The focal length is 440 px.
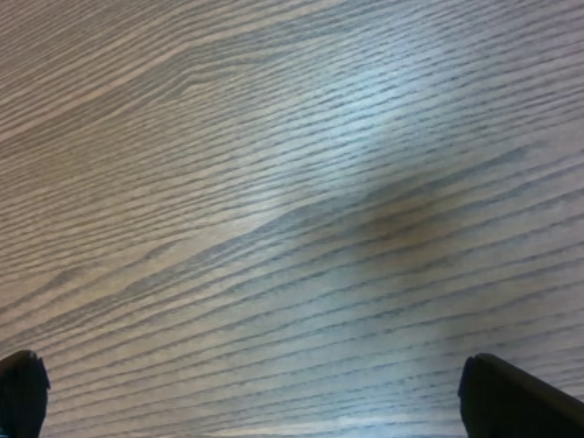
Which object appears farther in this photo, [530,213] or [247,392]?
[247,392]

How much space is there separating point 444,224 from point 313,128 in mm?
81

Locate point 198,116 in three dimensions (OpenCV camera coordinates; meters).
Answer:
(-0.053, -0.058, 0.245)

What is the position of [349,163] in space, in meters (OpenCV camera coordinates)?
(0.029, -0.029, 0.232)

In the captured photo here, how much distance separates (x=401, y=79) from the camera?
0.222 m

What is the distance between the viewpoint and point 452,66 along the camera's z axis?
8.52 inches

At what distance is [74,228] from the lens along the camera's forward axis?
0.270 meters

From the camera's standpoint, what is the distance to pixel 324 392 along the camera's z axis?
0.250 metres

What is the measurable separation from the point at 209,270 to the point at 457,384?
145 millimetres

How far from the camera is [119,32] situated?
248mm

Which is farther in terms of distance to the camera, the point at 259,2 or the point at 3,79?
the point at 3,79

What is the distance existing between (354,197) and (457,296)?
71mm

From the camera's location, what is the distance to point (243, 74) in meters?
0.237

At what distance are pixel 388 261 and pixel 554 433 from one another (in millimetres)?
163

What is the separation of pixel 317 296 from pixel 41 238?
183mm

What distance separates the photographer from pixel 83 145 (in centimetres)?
26.2

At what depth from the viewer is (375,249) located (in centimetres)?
23.4

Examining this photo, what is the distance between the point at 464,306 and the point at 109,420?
23.1 cm

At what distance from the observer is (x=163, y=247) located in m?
0.259

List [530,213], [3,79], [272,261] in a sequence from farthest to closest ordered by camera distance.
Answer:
[3,79]
[272,261]
[530,213]

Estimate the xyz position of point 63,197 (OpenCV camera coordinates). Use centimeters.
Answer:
(-14.6, -1.4, 26.9)

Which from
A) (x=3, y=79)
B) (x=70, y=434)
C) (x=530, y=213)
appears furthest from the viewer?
(x=70, y=434)
